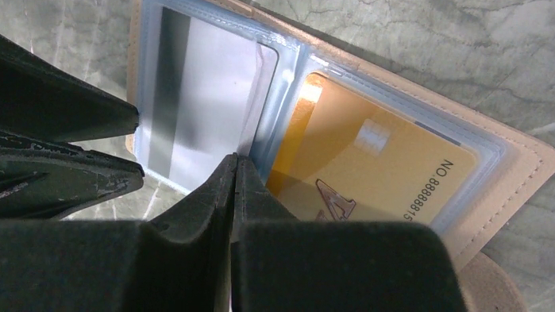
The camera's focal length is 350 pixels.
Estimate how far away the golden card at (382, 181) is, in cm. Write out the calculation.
Real size ≈ 5.4 cm
Edge pixels: (284, 134), (440, 209)
Size in the image = √((440 − 284)² + (209 − 134)²) = 173 px
Depth = focal length × real size / size in the image = 350 × 5.4 / 173 = 10.9 cm
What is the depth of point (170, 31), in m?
0.140
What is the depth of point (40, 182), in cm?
12.4
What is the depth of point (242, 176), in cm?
11.4
